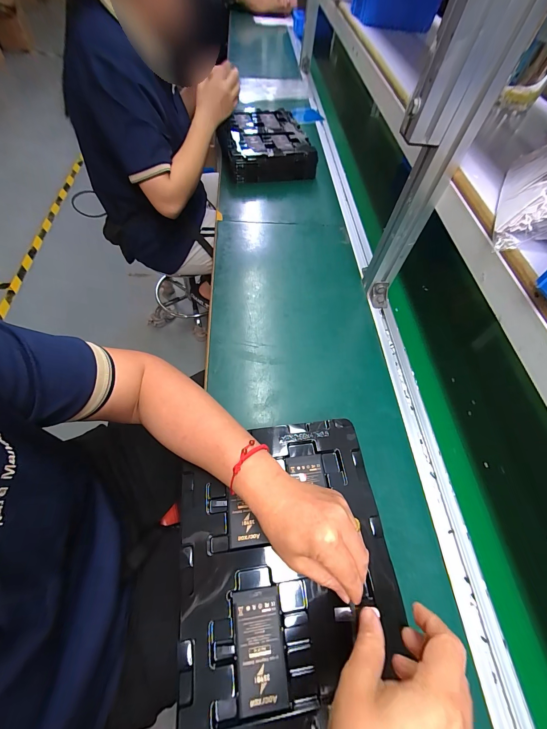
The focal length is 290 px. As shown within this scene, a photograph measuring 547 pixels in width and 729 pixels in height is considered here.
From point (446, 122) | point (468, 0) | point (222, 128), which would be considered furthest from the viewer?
point (222, 128)

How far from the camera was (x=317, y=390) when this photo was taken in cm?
45.7

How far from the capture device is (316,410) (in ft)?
1.440

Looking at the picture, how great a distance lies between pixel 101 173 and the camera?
769mm

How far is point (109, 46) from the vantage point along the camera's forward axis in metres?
0.600

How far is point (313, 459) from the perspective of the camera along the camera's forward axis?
0.364 meters

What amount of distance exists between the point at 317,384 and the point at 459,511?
25.2 cm

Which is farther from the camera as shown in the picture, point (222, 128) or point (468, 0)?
point (222, 128)

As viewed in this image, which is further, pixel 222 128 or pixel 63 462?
pixel 222 128

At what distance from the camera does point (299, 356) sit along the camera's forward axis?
487mm

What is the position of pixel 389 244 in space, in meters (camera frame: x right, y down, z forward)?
(0.192, -0.199, 0.485)

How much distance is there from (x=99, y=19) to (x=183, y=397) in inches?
31.35

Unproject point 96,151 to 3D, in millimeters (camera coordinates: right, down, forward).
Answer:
(-435, -524, 720)

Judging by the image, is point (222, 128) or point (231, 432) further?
point (222, 128)

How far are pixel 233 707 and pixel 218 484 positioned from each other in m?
0.185

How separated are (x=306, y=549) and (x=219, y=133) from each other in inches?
37.05

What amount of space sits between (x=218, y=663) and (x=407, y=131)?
0.600m

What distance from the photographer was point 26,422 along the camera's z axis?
9.64 inches

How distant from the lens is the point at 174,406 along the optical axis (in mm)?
327

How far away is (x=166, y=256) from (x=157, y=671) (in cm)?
97.2

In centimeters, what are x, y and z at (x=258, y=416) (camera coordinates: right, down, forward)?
(-2.2, 7.6, 43.0)

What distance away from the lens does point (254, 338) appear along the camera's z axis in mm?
500

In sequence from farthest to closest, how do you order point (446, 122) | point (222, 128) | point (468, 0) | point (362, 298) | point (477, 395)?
1. point (222, 128)
2. point (477, 395)
3. point (362, 298)
4. point (446, 122)
5. point (468, 0)
